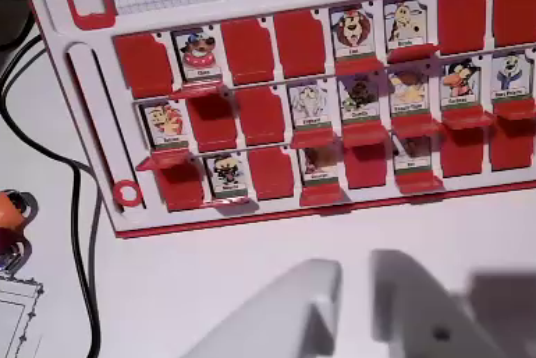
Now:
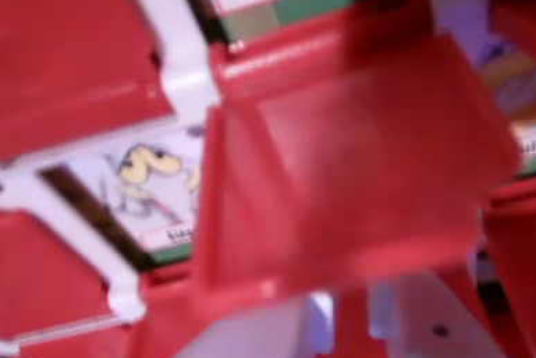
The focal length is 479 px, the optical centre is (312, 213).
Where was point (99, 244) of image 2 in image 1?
[289, 113]
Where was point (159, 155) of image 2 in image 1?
[311, 90]
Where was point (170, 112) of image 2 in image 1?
[323, 71]
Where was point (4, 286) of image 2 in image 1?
[260, 120]
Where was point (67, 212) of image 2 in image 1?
[286, 99]
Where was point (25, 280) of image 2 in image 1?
[266, 119]
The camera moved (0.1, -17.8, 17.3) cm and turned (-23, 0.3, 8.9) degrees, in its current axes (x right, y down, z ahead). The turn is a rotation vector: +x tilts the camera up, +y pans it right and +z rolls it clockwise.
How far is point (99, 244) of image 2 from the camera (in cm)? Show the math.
Same point in image 1: (289, 113)
Lens distortion: small
Without the rotation = (289, 113) rotated by (23, -0.3, -8.9) degrees = (247, -112)
Shift in y = -112 - 244 = -356 px
Pixels from centre = -112 - 213 = -325 px
Depth = (focal length * move down - pixels from centre * move ahead) / shift = (479 * (-17.8) - (-325) * 17.3) / (-356) = (-8526.2 - (-5622.5)) / (-356) = -2903.7 / (-356) = 8.2 cm
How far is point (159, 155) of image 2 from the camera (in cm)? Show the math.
Same point in image 1: (311, 90)
Lens distortion: small
Without the rotation = (311, 90) rotated by (23, -0.3, -8.9) degrees = (268, -150)
Shift in y = -150 - 155 = -305 px
Pixels from centre = -150 - 213 = -363 px
Depth = (focal length * move down - pixels from centre * move ahead) / shift = (479 * (-17.8) - (-363) * 17.3) / (-305) = (-8526.2 - (-6279.9)) / (-305) = -2246.3 / (-305) = 7.4 cm
